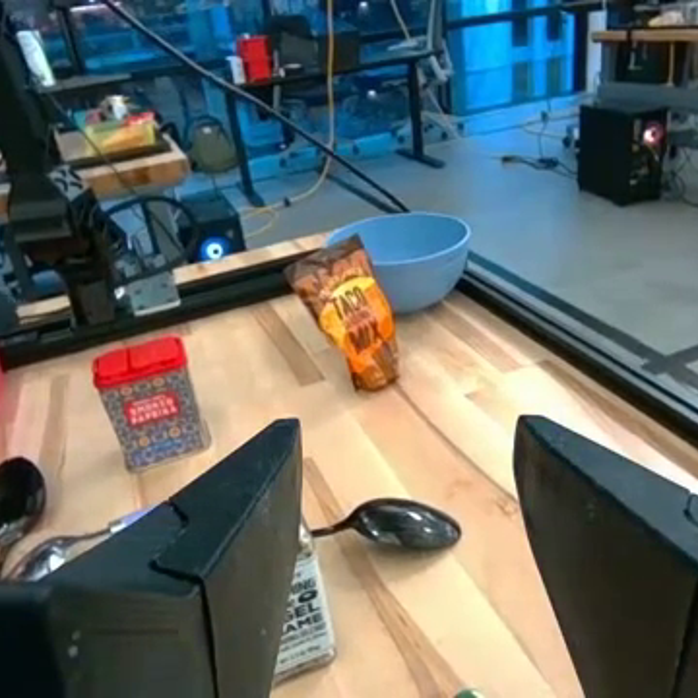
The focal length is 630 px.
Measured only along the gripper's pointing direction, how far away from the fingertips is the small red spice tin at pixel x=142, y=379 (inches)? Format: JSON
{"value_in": 12.2}
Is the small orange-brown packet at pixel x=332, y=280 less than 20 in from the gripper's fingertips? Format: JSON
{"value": true}
